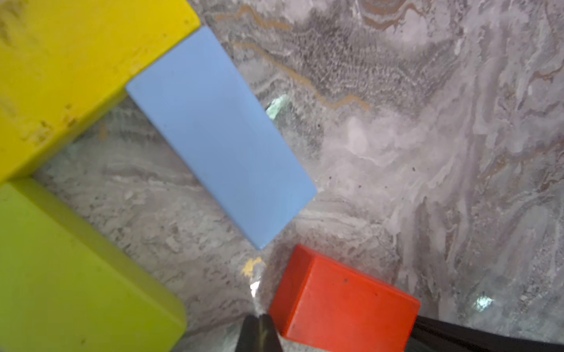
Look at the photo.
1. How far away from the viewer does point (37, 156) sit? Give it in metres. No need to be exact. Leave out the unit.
0.06
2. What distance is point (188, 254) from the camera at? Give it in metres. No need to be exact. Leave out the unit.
0.09
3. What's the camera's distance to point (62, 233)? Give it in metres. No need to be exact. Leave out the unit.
0.06
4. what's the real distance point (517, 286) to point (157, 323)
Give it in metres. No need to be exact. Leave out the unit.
0.21
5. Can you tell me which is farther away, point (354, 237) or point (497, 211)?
point (497, 211)
